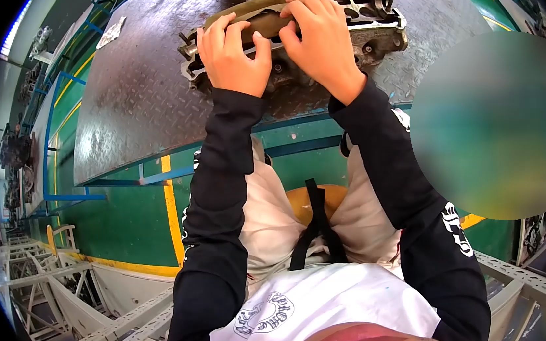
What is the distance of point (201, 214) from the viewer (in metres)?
0.290

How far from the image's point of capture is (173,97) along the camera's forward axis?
0.442 m

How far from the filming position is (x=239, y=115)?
0.833ft

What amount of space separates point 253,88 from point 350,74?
12.3 cm

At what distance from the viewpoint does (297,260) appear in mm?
400

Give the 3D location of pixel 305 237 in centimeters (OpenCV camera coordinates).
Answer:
(7.5, 15.4, 44.4)

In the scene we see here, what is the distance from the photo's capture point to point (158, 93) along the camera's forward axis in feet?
1.493

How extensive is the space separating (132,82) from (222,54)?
0.490 meters

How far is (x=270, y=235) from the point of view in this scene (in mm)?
399

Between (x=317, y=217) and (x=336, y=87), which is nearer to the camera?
(x=336, y=87)

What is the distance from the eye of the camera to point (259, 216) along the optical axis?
37.7cm

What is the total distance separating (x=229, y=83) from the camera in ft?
0.765

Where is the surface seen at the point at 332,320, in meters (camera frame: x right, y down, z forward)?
(0.067, 0.174, 0.179)

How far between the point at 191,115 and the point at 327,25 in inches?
13.76

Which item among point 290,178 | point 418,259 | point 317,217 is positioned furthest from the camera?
point 290,178

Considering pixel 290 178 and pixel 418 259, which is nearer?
pixel 418 259

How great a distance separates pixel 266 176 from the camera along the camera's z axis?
16.12 inches

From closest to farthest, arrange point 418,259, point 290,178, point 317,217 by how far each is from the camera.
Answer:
point 418,259
point 317,217
point 290,178

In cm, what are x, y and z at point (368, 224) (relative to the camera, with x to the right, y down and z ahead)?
(18.0, 10.2, 34.3)

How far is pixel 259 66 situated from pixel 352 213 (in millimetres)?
323

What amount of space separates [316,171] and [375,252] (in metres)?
0.561

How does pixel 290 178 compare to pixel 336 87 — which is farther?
pixel 290 178

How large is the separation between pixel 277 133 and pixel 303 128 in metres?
0.150
